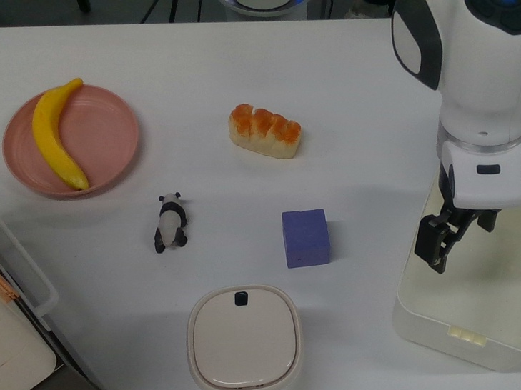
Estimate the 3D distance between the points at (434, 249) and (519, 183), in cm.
14.5
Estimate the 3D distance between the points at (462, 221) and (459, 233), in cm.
1.4
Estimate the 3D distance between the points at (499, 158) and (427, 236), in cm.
14.0
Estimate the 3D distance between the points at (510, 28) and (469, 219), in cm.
24.9
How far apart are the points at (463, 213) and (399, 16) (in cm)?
22.5
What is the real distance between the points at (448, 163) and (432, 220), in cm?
8.8
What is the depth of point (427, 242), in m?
0.715
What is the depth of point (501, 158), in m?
0.606
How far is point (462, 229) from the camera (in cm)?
72.2
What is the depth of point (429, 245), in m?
0.715
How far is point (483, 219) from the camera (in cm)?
80.8
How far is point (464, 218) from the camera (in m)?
0.719
